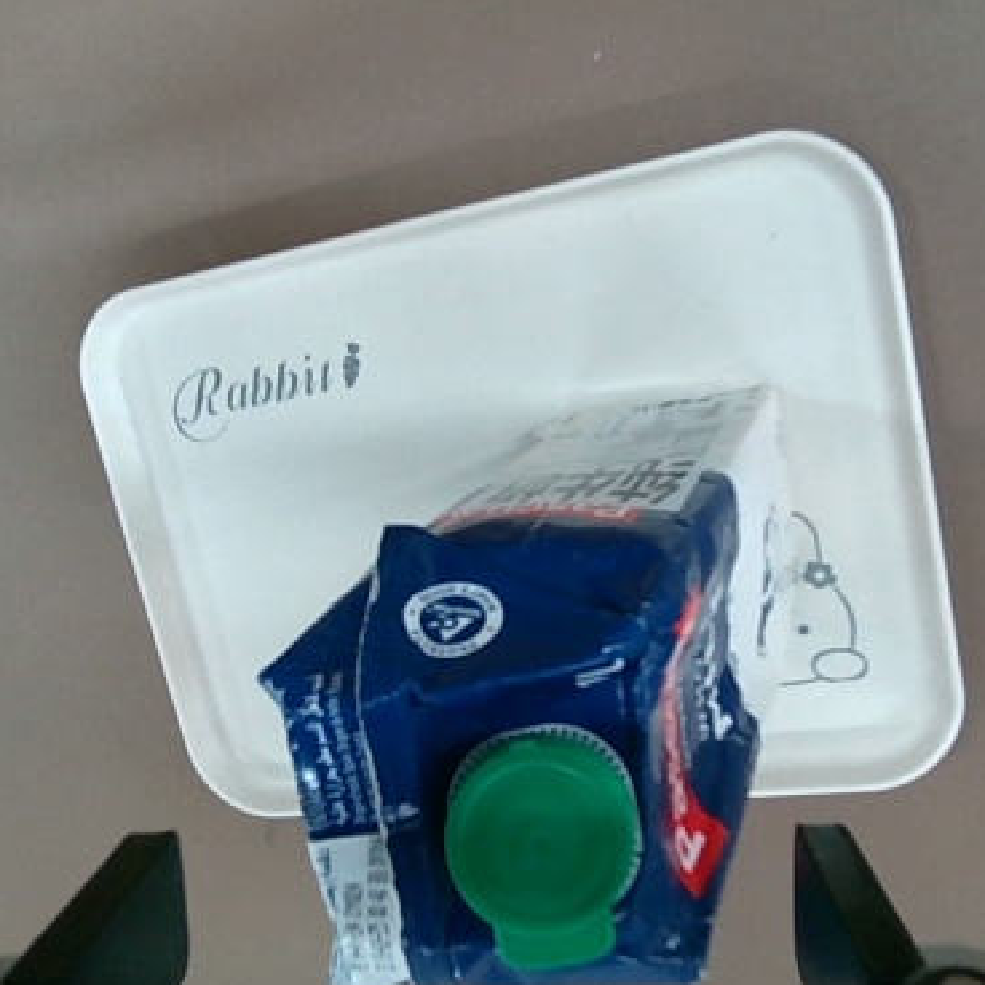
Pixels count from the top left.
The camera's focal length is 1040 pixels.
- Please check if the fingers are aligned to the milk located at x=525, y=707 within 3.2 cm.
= yep
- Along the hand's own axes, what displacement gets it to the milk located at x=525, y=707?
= 0.6 cm right, 2.0 cm up, 0.6 cm forward
